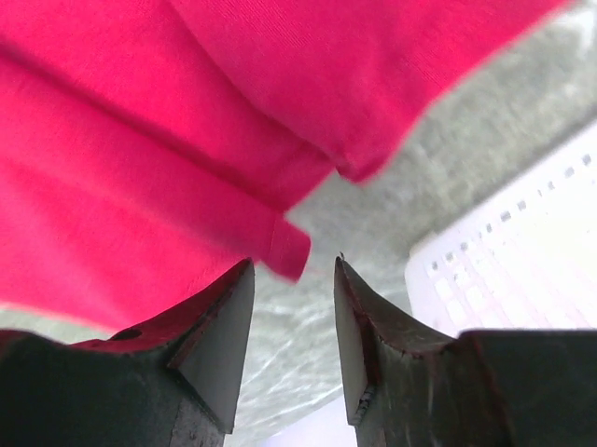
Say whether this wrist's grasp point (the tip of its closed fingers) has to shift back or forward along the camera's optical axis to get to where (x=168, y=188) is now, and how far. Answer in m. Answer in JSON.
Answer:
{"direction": "back", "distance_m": 0.025}

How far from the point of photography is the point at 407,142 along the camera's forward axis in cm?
14.9

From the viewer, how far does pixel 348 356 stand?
94mm

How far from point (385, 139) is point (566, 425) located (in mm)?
109

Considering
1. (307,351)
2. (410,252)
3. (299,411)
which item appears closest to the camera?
(410,252)

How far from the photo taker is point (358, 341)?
76mm

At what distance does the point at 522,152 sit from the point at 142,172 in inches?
6.71

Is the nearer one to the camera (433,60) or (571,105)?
(433,60)

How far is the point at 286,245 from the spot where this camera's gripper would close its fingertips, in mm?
14

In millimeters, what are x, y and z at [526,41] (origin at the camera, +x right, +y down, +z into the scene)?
(79, -65, 130)

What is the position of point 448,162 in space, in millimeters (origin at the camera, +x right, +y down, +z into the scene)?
(65, -27, 166)

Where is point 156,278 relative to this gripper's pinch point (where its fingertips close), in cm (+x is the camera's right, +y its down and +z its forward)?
(-5.8, 0.6, 0.6)

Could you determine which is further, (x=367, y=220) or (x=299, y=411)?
(x=299, y=411)

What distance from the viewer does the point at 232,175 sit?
13.3 centimetres

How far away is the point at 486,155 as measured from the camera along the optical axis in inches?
6.74

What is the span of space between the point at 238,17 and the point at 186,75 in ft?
0.077

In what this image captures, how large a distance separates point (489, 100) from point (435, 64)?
0.045m

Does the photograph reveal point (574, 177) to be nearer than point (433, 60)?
No

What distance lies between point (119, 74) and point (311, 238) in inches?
4.12

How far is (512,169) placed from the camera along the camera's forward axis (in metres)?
0.186

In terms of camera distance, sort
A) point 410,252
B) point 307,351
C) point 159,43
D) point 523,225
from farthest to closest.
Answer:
1. point 307,351
2. point 410,252
3. point 523,225
4. point 159,43

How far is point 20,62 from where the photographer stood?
9.1 centimetres

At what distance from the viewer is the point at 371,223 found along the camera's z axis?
7.17 inches

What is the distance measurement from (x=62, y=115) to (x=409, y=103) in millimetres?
105

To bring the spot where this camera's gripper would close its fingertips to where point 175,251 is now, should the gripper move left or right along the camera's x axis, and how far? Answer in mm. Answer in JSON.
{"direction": "left", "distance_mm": 48}

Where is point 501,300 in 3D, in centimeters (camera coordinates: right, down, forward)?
(8.1, 3.3, 15.2)

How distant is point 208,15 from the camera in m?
0.091
